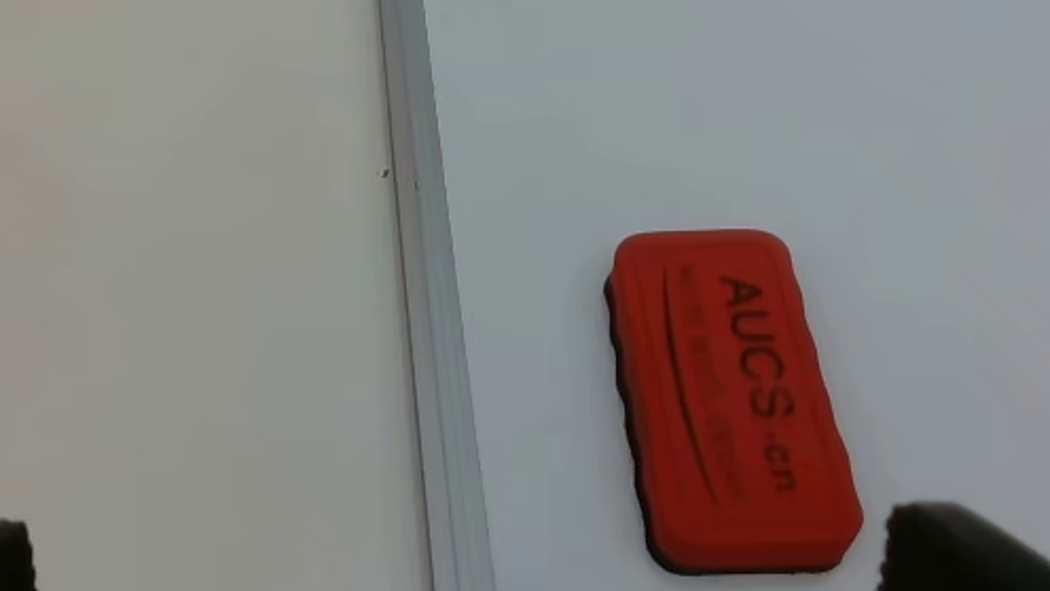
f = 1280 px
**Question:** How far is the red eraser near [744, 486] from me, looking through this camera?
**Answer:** 0.351 m

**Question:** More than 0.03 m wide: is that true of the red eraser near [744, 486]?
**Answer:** yes

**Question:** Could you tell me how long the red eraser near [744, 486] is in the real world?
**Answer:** 0.107 m

